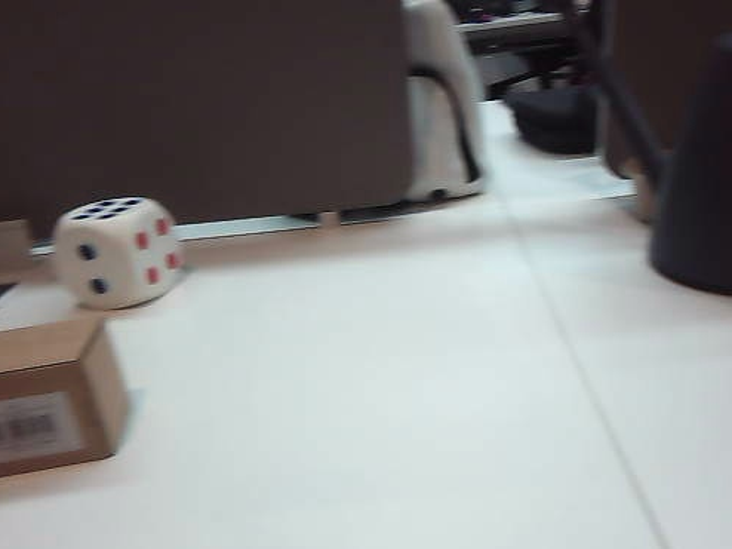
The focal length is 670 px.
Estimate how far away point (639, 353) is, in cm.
45.3
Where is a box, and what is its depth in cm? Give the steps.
Pixel: (21, 399)
Edge pixels: (1, 332), (25, 471)
Size in pixels = √((25 − 1)² + (471 − 332)²) = 141 px
Actual size ≈ 8.8 cm
Distance = focal length × actual size / size in pixels = 670 × 8.8 / 141 = 41.8 cm
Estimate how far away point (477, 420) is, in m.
0.403
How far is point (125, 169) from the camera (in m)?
0.724
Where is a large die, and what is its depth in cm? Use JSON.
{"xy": [116, 244], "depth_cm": 57.9}
